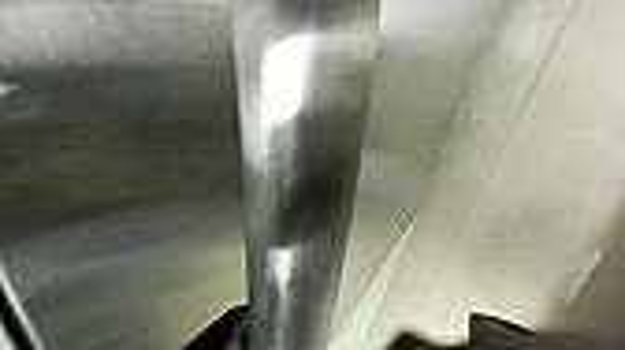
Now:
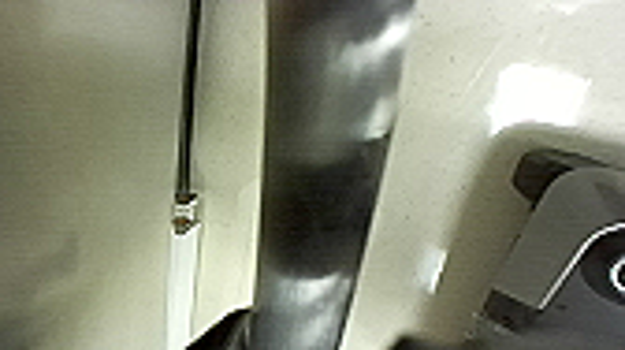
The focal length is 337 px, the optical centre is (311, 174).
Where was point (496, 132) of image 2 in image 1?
out of view
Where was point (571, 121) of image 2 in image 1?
out of view
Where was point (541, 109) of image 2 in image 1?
out of view
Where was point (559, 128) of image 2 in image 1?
out of view
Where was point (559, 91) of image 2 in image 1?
out of view
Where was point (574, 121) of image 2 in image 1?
out of view
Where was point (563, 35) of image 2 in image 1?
out of view
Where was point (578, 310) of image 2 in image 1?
out of view
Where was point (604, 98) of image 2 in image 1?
out of view
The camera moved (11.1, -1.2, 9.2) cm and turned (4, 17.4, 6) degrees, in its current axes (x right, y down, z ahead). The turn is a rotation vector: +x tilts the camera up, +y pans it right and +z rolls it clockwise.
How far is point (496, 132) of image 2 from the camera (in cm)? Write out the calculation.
In image 1: out of view, so can't triangulate
Depth ≈ 62.7 cm
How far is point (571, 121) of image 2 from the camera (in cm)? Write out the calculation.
In image 1: out of view, so can't triangulate
Depth ≈ 58.5 cm
